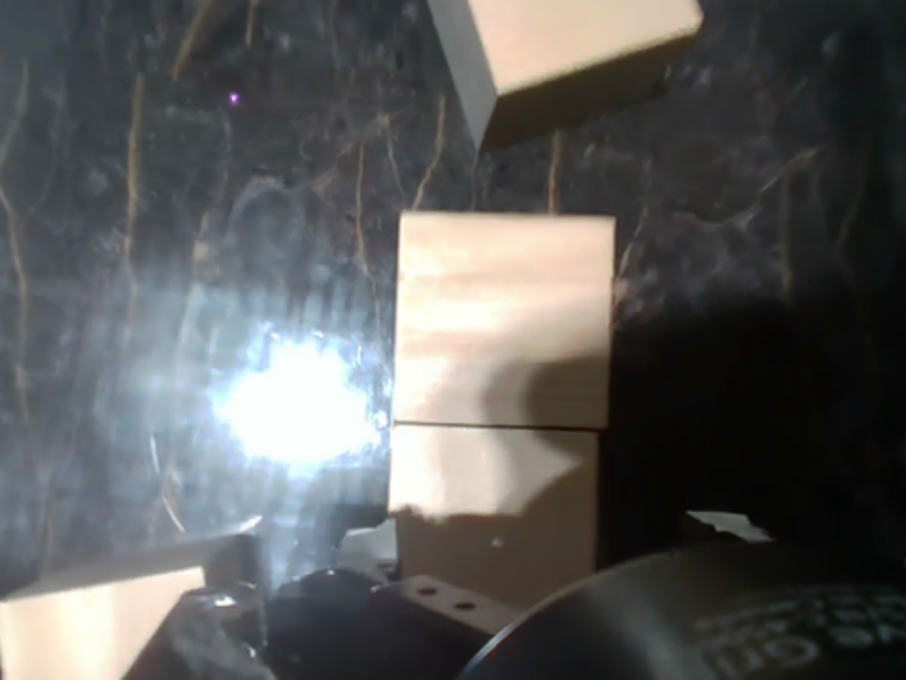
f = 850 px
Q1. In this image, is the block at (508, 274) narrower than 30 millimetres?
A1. No

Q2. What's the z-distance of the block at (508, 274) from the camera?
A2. ~240 millimetres

